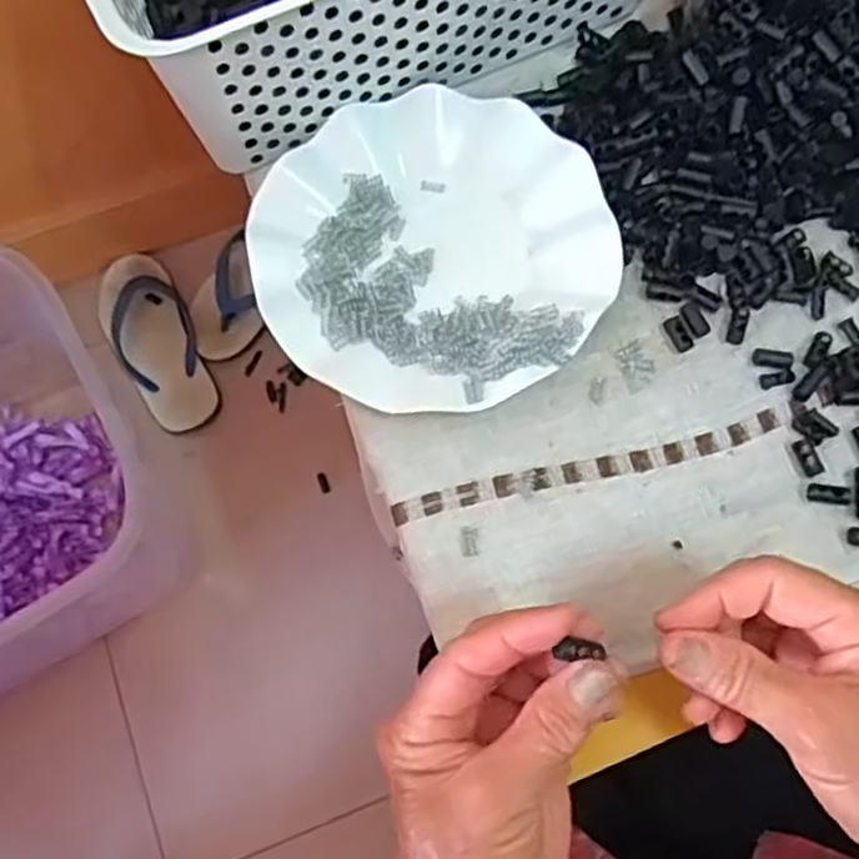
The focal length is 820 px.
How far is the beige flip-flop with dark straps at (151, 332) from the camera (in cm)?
98.2
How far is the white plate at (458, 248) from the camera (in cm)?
43.4
